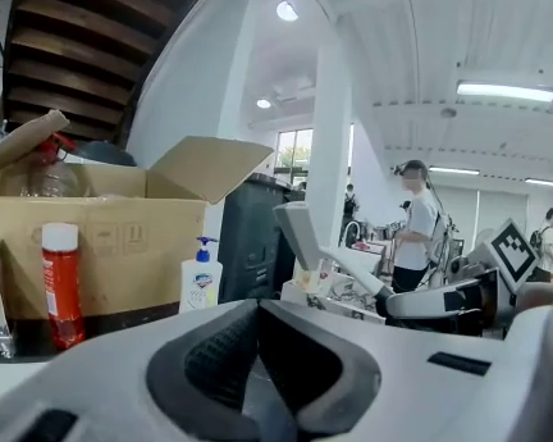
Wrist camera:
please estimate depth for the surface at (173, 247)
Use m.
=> 0.40 metres
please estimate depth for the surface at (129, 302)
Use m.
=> 0.36 metres
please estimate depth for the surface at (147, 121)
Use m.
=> 1.35 metres
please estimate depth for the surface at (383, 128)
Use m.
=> 3.15 metres
